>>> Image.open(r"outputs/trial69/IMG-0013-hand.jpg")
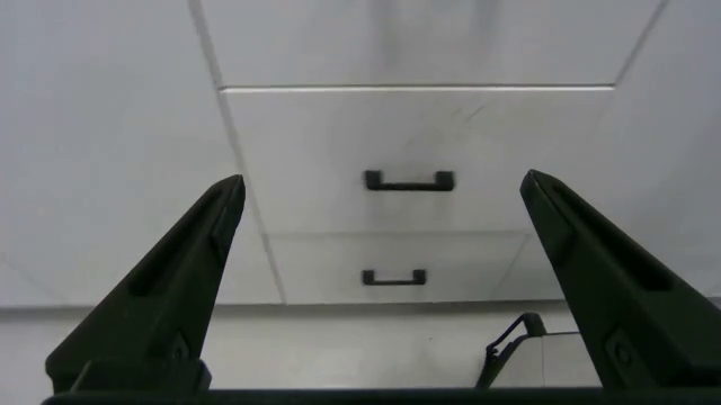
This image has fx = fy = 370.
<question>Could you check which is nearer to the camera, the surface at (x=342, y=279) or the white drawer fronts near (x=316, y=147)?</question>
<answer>white drawer fronts near (x=316, y=147)</answer>
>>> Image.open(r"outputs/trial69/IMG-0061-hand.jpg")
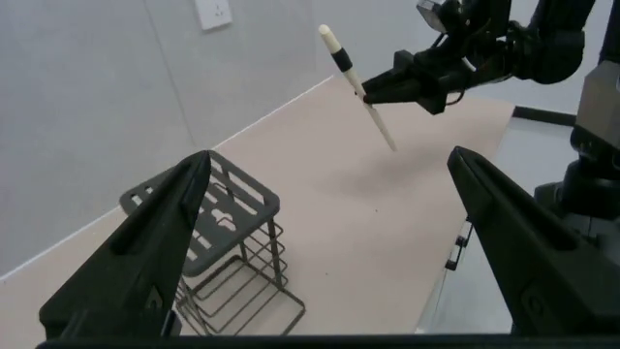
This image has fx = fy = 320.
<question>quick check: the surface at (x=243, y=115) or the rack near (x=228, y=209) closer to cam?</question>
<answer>rack near (x=228, y=209)</answer>
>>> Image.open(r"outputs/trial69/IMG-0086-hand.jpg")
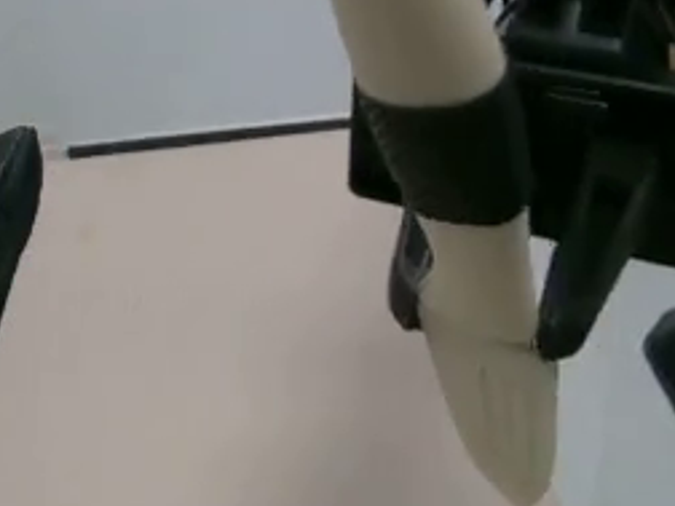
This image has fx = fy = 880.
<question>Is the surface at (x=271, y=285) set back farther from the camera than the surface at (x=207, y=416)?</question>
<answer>Yes</answer>
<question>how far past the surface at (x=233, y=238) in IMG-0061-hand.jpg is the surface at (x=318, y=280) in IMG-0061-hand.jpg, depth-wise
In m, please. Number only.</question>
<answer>0.170</answer>
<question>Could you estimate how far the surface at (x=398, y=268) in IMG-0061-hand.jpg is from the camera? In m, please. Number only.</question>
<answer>0.454</answer>
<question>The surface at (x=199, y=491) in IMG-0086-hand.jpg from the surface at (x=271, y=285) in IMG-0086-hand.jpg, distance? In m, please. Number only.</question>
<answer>0.215</answer>
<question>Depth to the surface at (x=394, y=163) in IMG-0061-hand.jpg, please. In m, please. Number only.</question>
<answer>0.678</answer>
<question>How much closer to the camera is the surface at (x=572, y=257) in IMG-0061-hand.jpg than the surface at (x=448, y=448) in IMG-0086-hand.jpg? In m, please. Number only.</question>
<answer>0.415</answer>
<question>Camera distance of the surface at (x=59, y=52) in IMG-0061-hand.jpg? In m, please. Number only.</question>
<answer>0.500</answer>
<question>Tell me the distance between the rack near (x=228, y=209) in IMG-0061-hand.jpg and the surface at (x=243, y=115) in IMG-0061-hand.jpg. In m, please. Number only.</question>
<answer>0.601</answer>
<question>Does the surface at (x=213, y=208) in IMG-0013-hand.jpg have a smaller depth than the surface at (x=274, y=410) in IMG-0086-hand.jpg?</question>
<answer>Yes</answer>
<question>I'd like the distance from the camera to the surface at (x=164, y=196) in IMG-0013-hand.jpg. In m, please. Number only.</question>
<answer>0.422</answer>
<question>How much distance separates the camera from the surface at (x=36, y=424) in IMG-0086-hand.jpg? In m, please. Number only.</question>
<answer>0.551</answer>
